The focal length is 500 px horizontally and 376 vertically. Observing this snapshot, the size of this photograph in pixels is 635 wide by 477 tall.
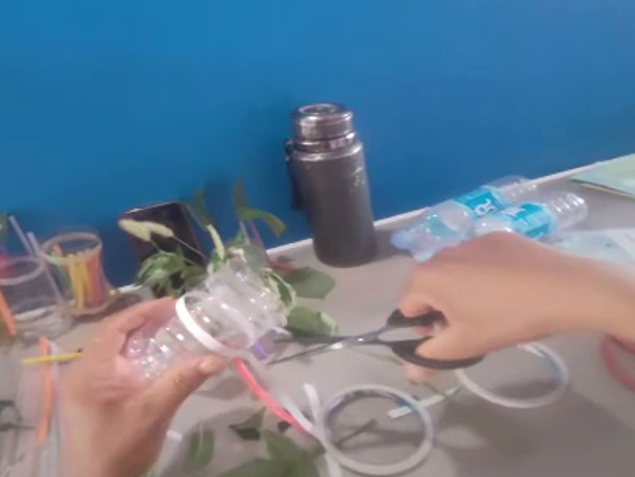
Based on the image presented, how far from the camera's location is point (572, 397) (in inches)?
17.61

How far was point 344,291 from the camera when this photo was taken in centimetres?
60.6

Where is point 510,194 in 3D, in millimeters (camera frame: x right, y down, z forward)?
(259, -82, 699)

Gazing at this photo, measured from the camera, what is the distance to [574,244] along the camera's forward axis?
672 millimetres

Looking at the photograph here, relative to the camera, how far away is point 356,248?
63.7 centimetres

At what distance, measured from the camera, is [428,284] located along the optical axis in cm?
30.9

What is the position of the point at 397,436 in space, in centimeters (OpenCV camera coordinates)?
(6.1, 20.8, 42.0)

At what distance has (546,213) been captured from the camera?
0.632 metres

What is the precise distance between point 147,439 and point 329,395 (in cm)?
19.9

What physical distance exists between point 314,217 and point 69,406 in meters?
0.389

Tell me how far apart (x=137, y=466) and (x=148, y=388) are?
0.055 metres

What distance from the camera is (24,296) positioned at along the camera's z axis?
57.4 cm

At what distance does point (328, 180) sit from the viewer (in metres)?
0.564

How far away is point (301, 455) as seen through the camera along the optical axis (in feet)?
1.348

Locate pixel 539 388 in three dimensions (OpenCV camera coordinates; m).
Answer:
(0.185, 0.167, 0.455)
